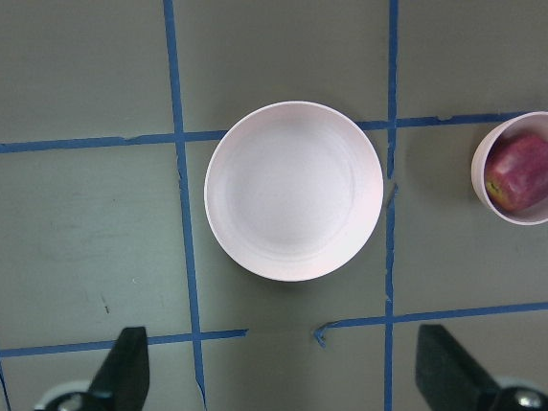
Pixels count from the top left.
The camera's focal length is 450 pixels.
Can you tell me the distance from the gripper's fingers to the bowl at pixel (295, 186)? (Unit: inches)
14.3 inches
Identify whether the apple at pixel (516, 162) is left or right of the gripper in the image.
right
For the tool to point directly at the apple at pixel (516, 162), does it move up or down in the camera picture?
up
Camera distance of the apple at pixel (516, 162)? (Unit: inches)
18.4 inches
